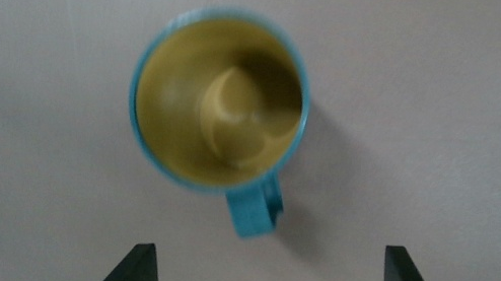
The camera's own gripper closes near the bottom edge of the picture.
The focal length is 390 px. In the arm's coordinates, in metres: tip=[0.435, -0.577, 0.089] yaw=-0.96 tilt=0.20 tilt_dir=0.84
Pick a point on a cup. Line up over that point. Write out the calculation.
Cup: at (221, 92)
Going straight down, the gripper lands at: (287, 230)
Offset right in the image ≈ -0.042 m
Offset up in the image ≈ 0.092 m
Image right, in the arm's axes = (cos(yaw), sin(yaw)) = (cos(-0.96), sin(-0.96)) = (0.574, -0.819)
Image up, in the arm's axes = (-sin(yaw), cos(yaw)) = (0.819, 0.574)
Move = offset right × image right + offset up × image up = -0.042 × (0.574, -0.819) + 0.092 × (0.819, 0.574) = (0.051, 0.087) m
Target = tip + move = (0.435, -0.577) + (0.051, 0.087) = (0.486, -0.490) m
Distance to move = √(0.051² + 0.087²) = 0.101 m
Lined up before the move (within 0.02 m)? 0.101 ≥ 0.02, so no
